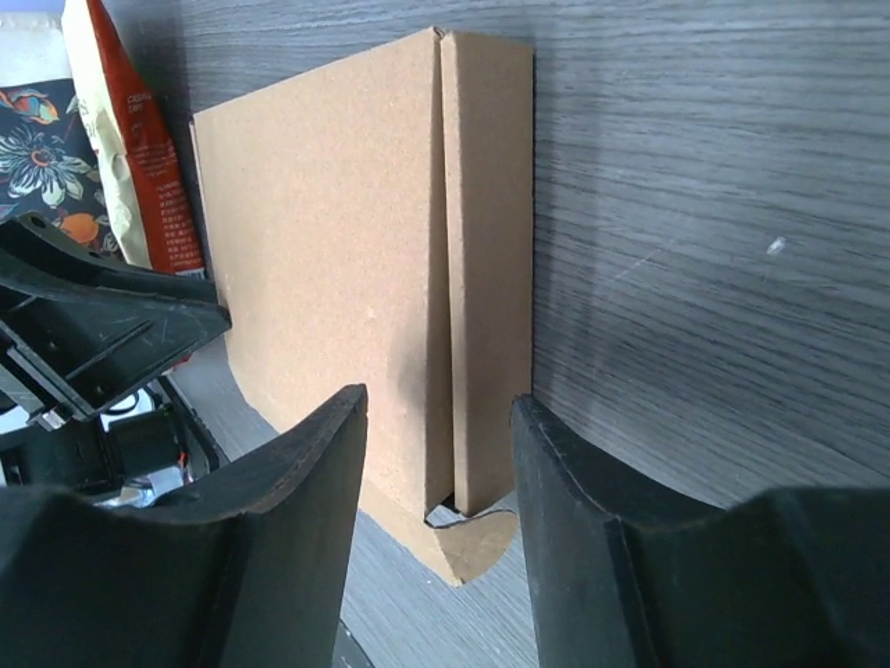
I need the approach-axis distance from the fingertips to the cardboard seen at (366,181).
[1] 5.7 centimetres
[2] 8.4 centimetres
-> 1
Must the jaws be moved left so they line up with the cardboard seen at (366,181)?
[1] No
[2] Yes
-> 2
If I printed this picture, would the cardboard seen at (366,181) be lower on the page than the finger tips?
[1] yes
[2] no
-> 2
